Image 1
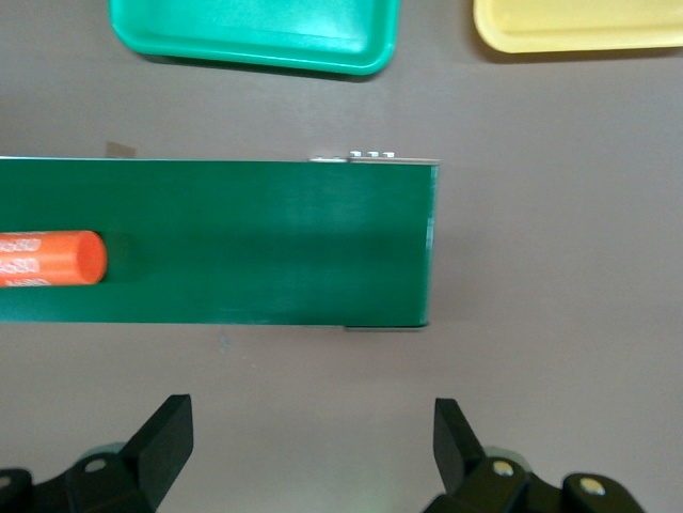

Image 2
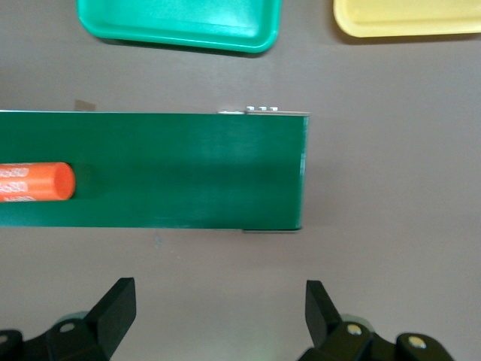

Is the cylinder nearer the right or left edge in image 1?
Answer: left
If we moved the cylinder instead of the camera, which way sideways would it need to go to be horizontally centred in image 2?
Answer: right
